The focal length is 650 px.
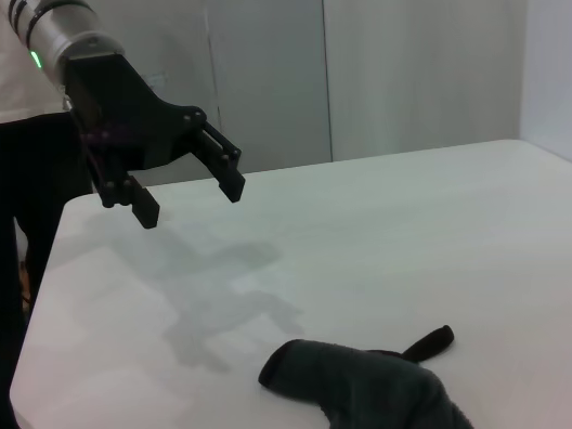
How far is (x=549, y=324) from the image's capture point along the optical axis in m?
0.470

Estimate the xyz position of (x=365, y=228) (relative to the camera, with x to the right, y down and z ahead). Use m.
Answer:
(0.078, 0.013, 0.636)

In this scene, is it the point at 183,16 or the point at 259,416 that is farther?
the point at 183,16

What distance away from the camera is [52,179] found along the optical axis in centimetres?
135.5

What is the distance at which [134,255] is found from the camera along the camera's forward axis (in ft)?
2.030

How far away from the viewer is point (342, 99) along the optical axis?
1.756m

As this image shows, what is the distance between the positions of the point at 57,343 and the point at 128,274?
0.105 meters

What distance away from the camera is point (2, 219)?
1281 millimetres

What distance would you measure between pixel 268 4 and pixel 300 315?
4.458 ft

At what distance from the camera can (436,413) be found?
0.355m

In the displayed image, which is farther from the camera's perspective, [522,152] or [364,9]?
[364,9]

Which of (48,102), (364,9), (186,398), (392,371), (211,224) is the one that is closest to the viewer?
(392,371)

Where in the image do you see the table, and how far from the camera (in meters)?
[190,202], 0.725 meters

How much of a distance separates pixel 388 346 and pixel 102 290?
0.250 meters

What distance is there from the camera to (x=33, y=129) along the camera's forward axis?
1274mm

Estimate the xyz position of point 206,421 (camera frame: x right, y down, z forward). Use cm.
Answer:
(-4.8, 12.4, 39.9)

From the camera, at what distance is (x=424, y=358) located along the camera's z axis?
0.441m

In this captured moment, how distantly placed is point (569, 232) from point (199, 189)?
15.57 inches
